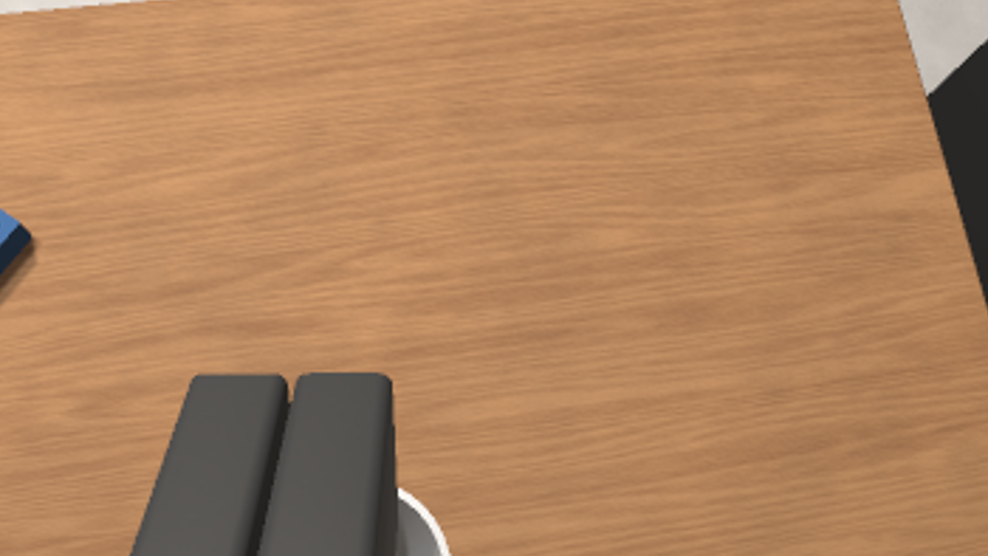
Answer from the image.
Does the spot at 9,509 lie on the left-hand or right-hand side of the gripper? Left.
The spot at 9,509: still ahead of the fingertips after they advance 15 inches in the direction they face? No.
